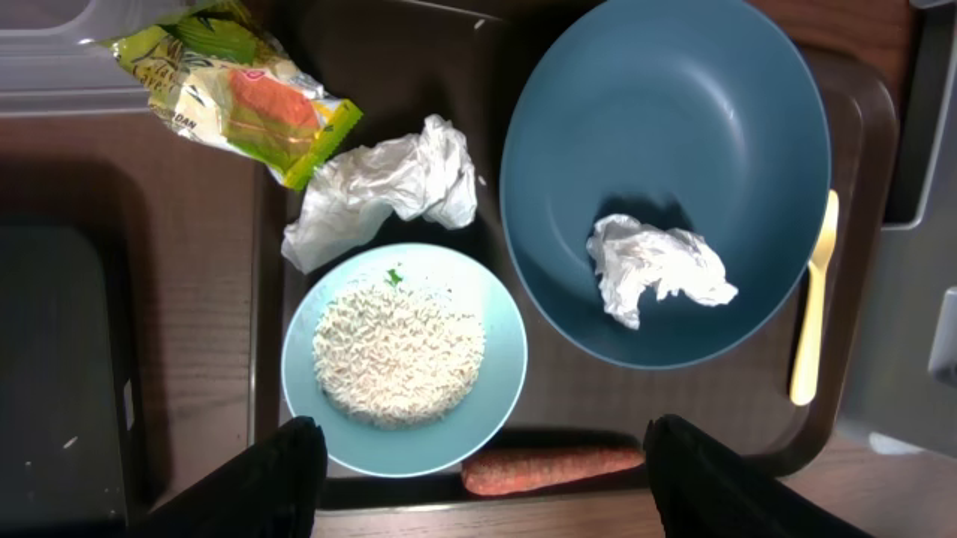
- Suppose a bug flipped the camera feed horizontally. Would the white tissue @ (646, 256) then show up to the right or left of the carrot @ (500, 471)?
- left
- If a plate must go to the right of both the carrot and the white tissue in the image, which one must it go beside, the white tissue or the carrot?
- the white tissue
